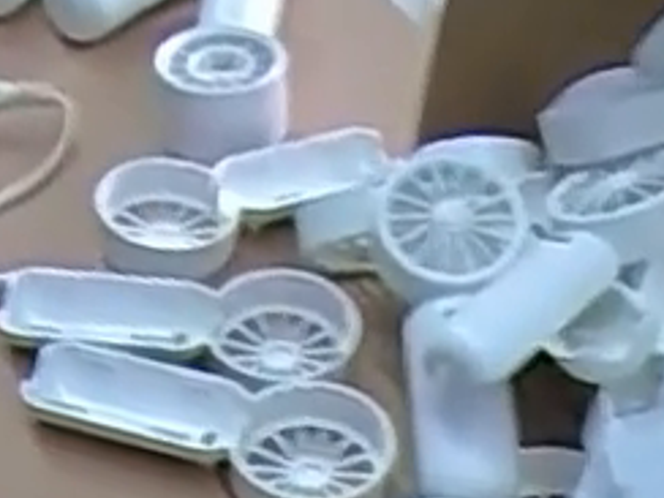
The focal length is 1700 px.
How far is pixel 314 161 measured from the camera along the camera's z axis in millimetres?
593

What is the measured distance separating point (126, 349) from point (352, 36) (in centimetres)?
23.2

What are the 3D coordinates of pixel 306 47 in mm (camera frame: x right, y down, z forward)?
(-11, -84, 713)

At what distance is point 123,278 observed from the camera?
21.53 inches

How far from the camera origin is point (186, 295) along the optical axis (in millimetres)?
542

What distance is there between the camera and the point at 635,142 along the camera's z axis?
534 millimetres

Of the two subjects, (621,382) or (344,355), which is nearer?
(621,382)

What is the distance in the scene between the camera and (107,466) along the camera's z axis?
50.3cm

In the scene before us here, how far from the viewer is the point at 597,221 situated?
50.3cm

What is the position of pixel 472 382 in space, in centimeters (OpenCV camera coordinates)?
(3.9, 3.7, 47.6)

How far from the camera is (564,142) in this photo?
0.543 meters

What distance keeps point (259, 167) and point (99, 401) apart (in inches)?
4.75

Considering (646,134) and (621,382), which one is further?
(646,134)

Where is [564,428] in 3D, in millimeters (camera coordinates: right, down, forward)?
(71, 55, 519)

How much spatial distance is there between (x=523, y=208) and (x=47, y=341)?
15.2 cm

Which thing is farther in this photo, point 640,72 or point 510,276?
point 640,72

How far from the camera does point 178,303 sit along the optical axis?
541 millimetres

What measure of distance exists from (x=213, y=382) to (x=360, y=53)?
23.4 centimetres

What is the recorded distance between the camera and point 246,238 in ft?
1.921

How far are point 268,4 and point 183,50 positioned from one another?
2.85 inches

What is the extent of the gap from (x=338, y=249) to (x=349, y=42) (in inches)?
7.14
